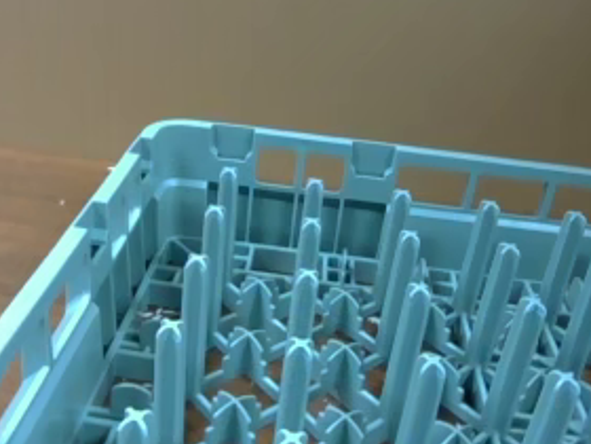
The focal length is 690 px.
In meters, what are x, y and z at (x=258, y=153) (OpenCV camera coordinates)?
(-0.025, -0.046, 0.459)

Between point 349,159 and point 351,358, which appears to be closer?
point 351,358

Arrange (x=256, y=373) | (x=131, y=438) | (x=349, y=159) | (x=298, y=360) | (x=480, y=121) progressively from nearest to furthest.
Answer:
(x=131, y=438)
(x=298, y=360)
(x=256, y=373)
(x=349, y=159)
(x=480, y=121)

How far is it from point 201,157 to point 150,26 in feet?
0.568

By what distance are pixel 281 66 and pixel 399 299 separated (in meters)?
0.250

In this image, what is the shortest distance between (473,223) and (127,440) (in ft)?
1.030

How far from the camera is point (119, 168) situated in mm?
380

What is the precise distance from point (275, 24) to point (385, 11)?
9.0 cm

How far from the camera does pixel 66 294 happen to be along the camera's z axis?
30.6cm

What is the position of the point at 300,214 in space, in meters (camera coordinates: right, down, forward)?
(0.004, -0.005, 0.480)

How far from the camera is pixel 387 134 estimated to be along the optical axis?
60.1cm

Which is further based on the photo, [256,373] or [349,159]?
[349,159]

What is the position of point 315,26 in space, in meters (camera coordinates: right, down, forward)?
(0.017, -0.162, 0.562)

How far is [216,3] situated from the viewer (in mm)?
560

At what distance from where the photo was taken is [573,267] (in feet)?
1.490

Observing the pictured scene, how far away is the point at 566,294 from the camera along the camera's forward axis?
475mm

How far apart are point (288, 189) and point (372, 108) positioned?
0.160 m

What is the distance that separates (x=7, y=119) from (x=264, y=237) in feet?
0.977

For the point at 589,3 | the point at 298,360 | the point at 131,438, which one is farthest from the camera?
the point at 589,3

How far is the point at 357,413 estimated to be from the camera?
0.356 meters

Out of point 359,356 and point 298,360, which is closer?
point 298,360

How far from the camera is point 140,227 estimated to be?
414 mm

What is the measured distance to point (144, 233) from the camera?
42.6 cm
